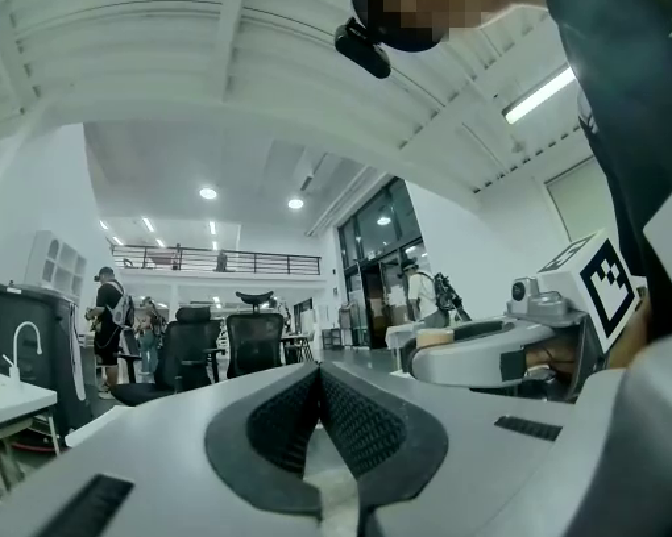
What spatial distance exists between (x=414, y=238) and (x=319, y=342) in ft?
15.14

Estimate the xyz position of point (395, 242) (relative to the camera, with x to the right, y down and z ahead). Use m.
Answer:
(1.549, -0.663, 5.046)

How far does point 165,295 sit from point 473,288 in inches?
301.24

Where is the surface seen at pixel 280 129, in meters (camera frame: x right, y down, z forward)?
(-0.424, -1.109, 1.349)

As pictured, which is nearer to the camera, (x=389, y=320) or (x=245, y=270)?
(x=389, y=320)

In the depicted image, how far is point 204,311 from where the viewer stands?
4.865ft

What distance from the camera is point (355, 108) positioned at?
146.7 centimetres

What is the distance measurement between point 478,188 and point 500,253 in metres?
1.10

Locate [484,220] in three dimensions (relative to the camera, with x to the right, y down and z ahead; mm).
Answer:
(2516, -810, 2950)

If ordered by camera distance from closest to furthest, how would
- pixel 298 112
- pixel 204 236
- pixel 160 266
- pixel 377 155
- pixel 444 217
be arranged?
pixel 298 112
pixel 377 155
pixel 444 217
pixel 160 266
pixel 204 236

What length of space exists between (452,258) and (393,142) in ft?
8.22

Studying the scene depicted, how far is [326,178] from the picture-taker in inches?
228.60

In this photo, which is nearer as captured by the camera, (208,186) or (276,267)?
(208,186)

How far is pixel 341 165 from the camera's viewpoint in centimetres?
543.0

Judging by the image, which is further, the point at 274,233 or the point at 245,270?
the point at 274,233

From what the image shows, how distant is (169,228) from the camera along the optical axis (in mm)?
5801

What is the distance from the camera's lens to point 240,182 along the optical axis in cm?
553.5

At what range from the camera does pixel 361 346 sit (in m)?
5.90

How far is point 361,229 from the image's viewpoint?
641.4cm

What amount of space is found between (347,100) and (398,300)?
178.13 inches

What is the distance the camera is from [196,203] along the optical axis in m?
5.70

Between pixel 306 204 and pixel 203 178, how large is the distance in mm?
3546

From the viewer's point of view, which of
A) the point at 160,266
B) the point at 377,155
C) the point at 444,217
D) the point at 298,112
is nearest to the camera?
the point at 298,112
